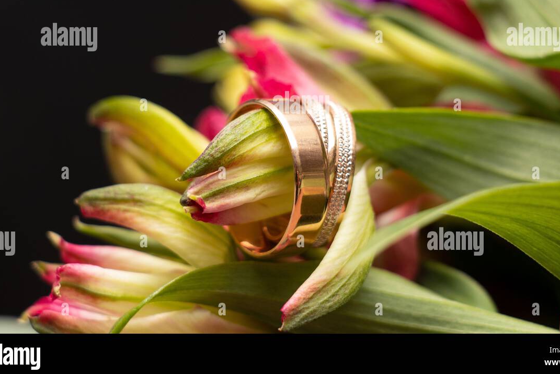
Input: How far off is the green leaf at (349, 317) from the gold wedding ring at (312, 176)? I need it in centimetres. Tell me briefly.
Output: It comes to 2.0 cm.
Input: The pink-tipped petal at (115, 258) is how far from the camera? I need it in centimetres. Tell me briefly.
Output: About 13.2 cm from the camera.
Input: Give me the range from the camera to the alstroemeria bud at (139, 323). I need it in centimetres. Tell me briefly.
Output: 12.8 cm or so.
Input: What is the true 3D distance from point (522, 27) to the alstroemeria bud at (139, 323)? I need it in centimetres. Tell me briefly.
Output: Roughly 7.9 cm.
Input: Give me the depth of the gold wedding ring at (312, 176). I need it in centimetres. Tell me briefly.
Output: About 12.4 cm from the camera.
